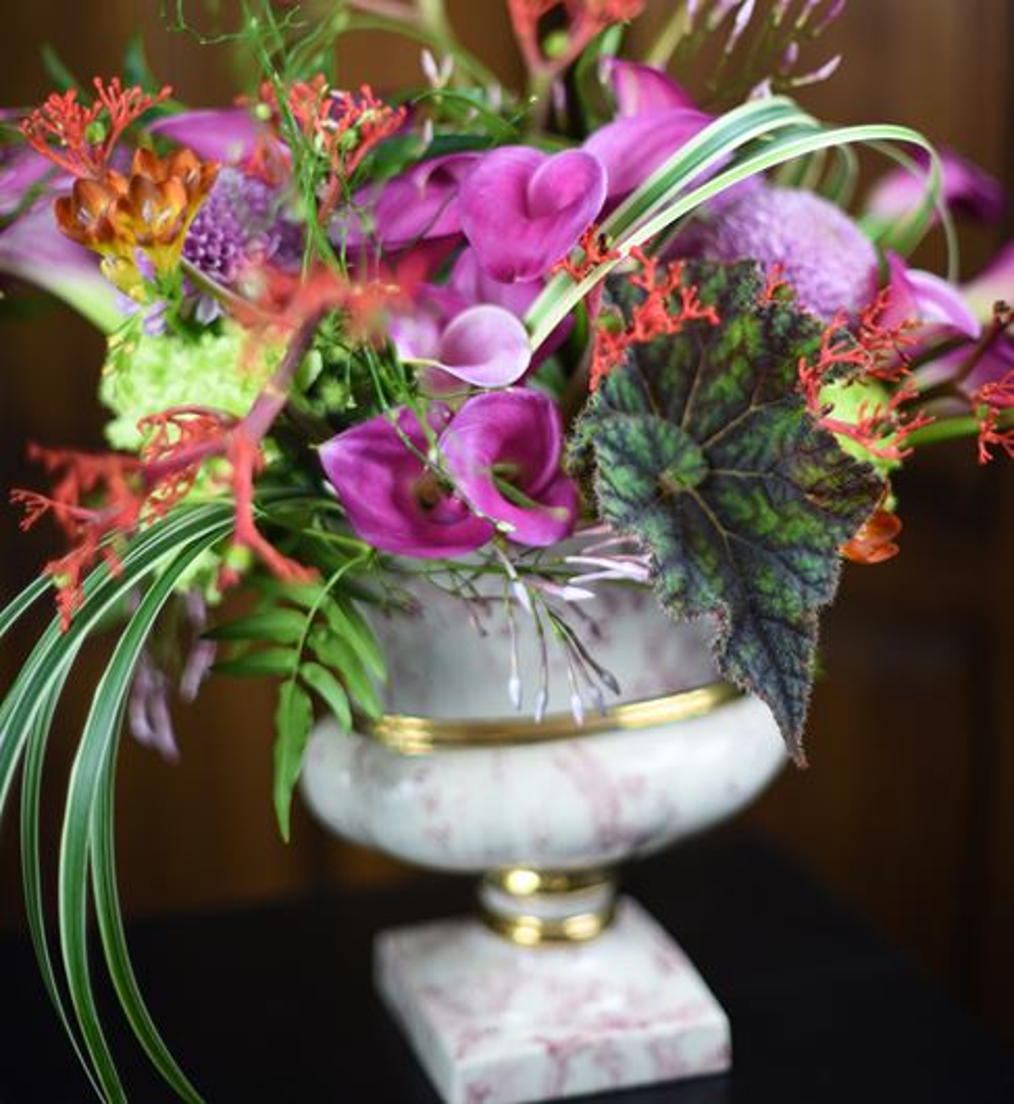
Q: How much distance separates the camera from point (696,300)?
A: 78.7 centimetres.
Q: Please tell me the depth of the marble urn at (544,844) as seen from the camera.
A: 88.5 centimetres.
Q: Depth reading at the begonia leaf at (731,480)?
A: 78.4 centimetres.
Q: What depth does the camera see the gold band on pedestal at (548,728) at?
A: 88.0 centimetres.
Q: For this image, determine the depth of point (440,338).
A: 81.5 centimetres.
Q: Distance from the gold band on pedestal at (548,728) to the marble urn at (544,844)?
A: 4.5 centimetres.
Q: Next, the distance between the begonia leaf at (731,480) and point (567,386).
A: 11.2 centimetres.
